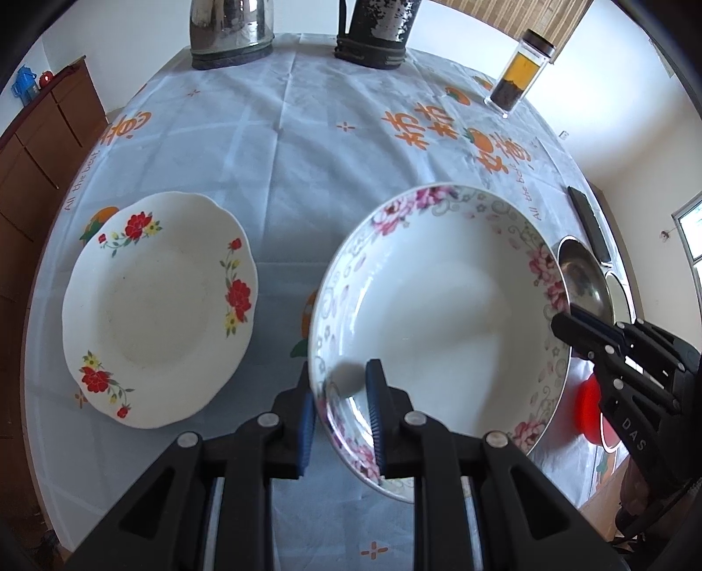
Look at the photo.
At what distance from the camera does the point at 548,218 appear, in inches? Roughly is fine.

11 in or so.

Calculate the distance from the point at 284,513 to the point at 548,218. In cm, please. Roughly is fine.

It comes to 46 cm.

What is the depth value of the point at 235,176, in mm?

It's roughly 222 mm from the lens.

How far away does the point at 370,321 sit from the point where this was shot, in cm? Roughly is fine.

I'd estimate 14 cm.

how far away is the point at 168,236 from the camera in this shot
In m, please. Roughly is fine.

It's 0.18 m away.

